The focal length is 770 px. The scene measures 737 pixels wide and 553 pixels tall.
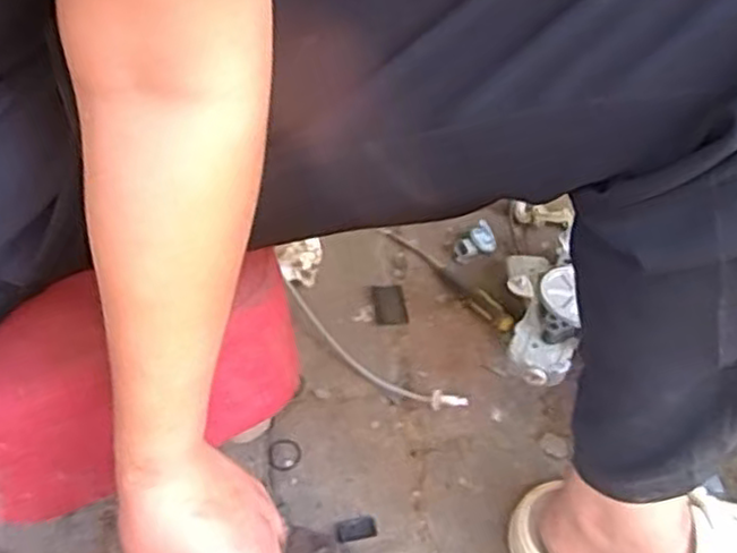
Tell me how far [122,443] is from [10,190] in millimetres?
136

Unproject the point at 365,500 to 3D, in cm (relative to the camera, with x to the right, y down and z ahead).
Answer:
(-0.3, 17.8, 61.1)

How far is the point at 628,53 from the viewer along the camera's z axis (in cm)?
26.8

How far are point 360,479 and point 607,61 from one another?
1.425ft

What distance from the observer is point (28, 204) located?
36.6 cm

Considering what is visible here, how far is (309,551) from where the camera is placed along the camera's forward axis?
22.60 inches

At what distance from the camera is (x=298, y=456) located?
0.633 m

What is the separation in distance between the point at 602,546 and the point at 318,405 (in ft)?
0.861

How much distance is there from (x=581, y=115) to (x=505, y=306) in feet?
1.427

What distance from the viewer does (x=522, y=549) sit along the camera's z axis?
565 mm

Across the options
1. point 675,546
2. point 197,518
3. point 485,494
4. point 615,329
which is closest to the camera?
point 615,329

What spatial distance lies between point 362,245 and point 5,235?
17.01 inches

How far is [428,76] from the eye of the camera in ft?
0.980

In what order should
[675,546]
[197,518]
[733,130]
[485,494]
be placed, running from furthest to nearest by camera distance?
1. [485,494]
2. [675,546]
3. [197,518]
4. [733,130]

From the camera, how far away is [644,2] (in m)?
0.262

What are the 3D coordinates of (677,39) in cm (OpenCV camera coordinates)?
(10.5, -8.0, 26.0)

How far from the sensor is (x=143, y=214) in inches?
12.36

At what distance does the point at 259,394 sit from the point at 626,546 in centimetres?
26.8

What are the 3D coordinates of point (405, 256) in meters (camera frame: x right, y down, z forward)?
(0.037, -0.020, 0.760)

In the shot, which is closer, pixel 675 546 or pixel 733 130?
pixel 733 130

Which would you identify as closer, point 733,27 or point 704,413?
point 733,27

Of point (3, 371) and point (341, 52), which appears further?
point (3, 371)

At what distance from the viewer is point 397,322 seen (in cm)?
71.5
